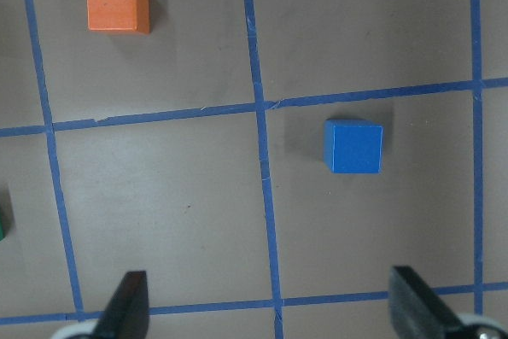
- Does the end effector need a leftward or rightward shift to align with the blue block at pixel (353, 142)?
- Right
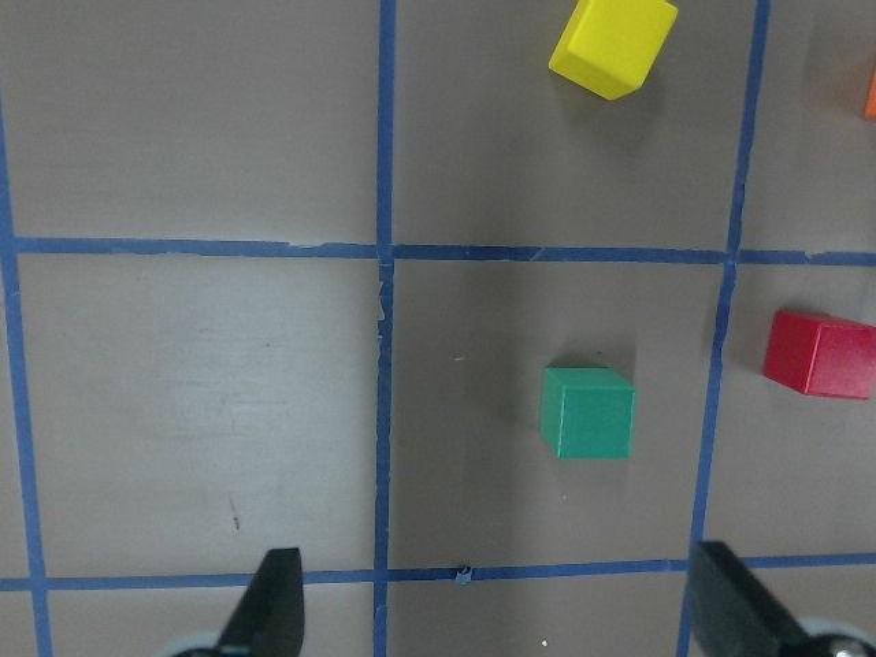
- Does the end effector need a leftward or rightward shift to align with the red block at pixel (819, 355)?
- Right
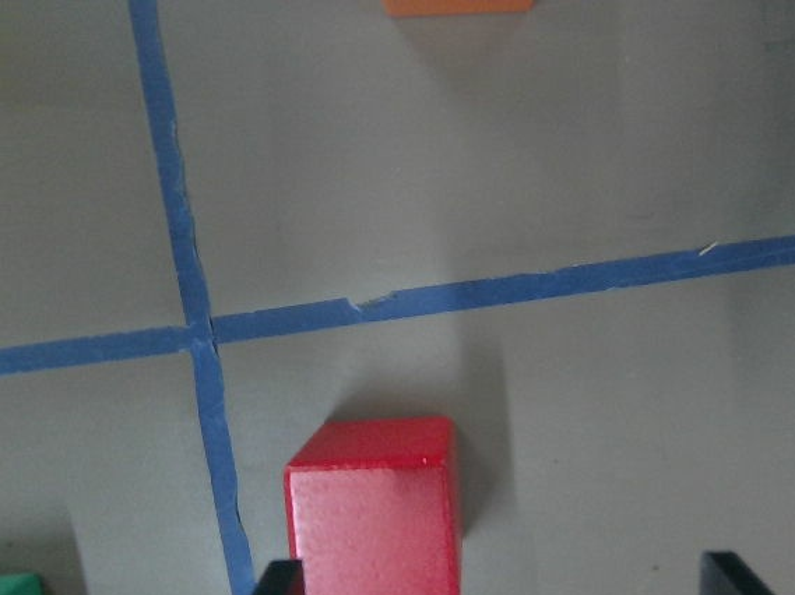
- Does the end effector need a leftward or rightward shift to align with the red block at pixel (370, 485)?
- Left
